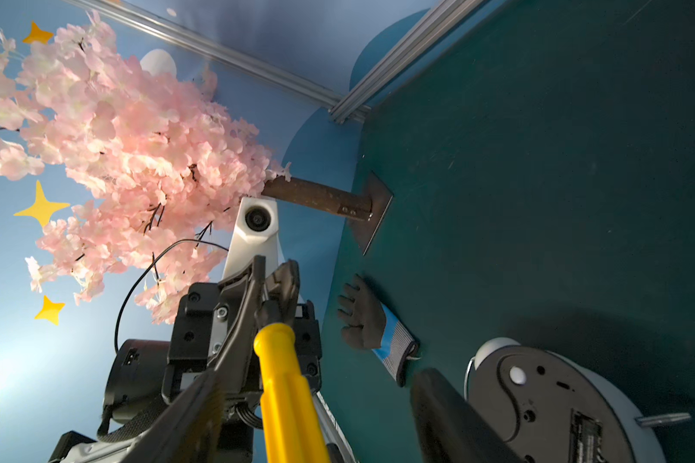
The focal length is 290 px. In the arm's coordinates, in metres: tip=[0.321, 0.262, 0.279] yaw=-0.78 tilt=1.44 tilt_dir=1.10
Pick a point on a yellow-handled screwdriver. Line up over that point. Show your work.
Yellow-handled screwdriver: pixel (289, 407)
Going straight down, the gripper lands at: (311, 392)
Error right in the image ~ -0.003 m
Error up in the image ~ -0.004 m
Image right, in the arm's axes = (cos(yaw), sin(yaw)) = (cos(-0.78), sin(-0.78)) = (0.711, -0.703)
Image up, in the arm's axes = (-sin(yaw), cos(yaw)) = (0.703, 0.711)
Move = error right * image right + error up * image up = -0.003 * (0.711, -0.703) + (-0.004) * (0.703, 0.711) = (-0.005, -0.001) m
Goal = tip + move = (0.321, 0.262) + (-0.005, -0.001) = (0.316, 0.261) m
Distance to move = sqrt((-0.005)**2 + (-0.001)**2) = 0.005 m
Lined up before moving (within 0.02 m)? 0.005 < 0.02, so yes
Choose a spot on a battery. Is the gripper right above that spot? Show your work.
Battery: pixel (584, 448)
Going straight down, the gripper lands at: (311, 392)
Error right in the image ~ -0.049 m (as if seen from straight overhead; perspective puts the point's pixel right of the landing spot)
Error up in the image ~ 0.008 m (as if seen from straight overhead; perspective puts the point's pixel below the landing spot)
Image right, in the arm's axes = (cos(yaw), sin(yaw)) = (cos(-0.78), sin(-0.78)) = (0.711, -0.703)
Image up, in the arm's axes = (-sin(yaw), cos(yaw)) = (0.703, 0.711)
Move = error right * image right + error up * image up = -0.049 * (0.711, -0.703) + 0.008 * (0.703, 0.711) = (-0.029, 0.040) m
Goal = tip + move = (0.321, 0.262) + (-0.029, 0.040) = (0.292, 0.302) m
Distance to move = sqrt((-0.029)**2 + 0.040**2) = 0.049 m
Lined up (within 0.02 m)? 0.049 >= 0.02, so no
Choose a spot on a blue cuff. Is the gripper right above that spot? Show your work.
Blue cuff: pixel (390, 333)
Going straight down, the gripper lands at: (311, 392)
Error right in the image ~ -0.269 m (as if seen from straight overhead; perspective puts the point's pixel right of the landing spot)
Error up in the image ~ 0.187 m
Image right, in the arm's axes = (cos(yaw), sin(yaw)) = (cos(-0.78), sin(-0.78)) = (0.711, -0.703)
Image up, in the arm's axes = (-sin(yaw), cos(yaw)) = (0.703, 0.711)
Move = error right * image right + error up * image up = -0.269 * (0.711, -0.703) + 0.187 * (0.703, 0.711) = (-0.060, 0.322) m
Goal = tip + move = (0.321, 0.262) + (-0.060, 0.322) = (0.261, 0.584) m
Distance to move = sqrt((-0.060)**2 + 0.322**2) = 0.328 m
Lined up (within 0.02 m)? 0.328 >= 0.02, so no
